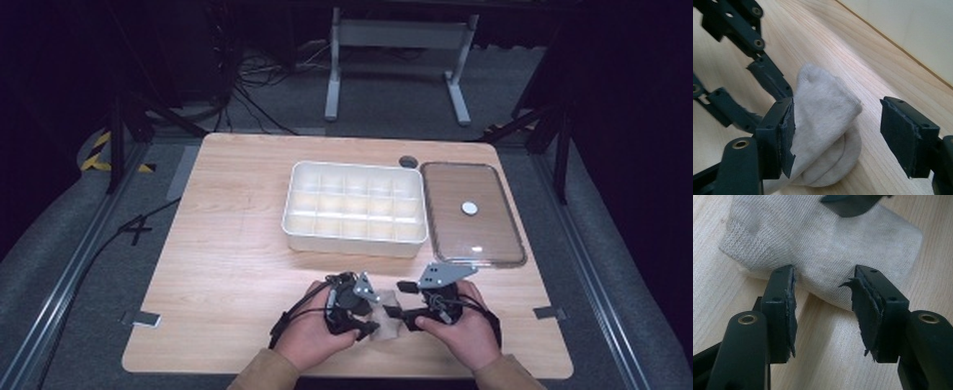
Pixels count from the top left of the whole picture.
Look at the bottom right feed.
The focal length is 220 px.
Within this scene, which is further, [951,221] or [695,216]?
[951,221]

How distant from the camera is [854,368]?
0.418ft

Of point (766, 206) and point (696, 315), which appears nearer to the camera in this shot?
point (766, 206)

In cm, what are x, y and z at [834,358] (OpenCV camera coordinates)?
(0.6, 3.7, 12.6)

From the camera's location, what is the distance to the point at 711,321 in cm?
11.8

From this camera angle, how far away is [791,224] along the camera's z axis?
0.086m

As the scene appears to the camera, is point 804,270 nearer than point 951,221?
Yes

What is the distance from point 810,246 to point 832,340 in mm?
57

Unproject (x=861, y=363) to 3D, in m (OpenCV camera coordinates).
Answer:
(0.022, 0.040, 0.129)

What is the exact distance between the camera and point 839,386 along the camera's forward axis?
0.123 meters

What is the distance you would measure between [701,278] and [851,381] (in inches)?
4.01

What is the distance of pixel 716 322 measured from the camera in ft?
0.387

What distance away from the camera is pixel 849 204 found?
10.1 cm

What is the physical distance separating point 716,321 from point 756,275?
3.4 cm

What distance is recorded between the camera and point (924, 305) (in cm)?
14.5

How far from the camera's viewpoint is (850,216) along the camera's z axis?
0.357 ft

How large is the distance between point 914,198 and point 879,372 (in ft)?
0.404

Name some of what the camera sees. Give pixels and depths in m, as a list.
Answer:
- folded beige knitted sock (816, 252): 0.100 m
